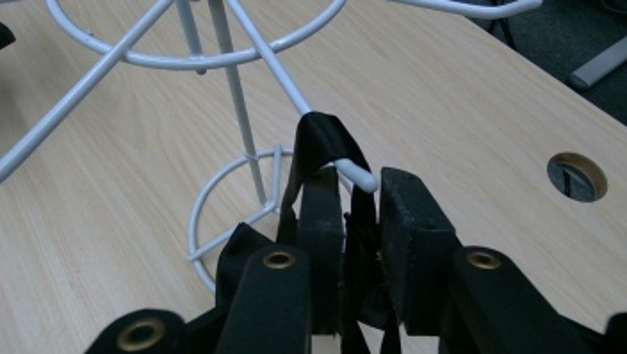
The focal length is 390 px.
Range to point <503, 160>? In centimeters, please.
33.2 centimeters.
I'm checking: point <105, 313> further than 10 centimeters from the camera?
Yep.
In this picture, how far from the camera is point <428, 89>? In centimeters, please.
37.5 centimeters.
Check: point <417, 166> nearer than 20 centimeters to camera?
Nope.
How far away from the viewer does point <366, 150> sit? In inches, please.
13.3 inches.
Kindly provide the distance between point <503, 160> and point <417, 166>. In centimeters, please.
7.6 centimeters.
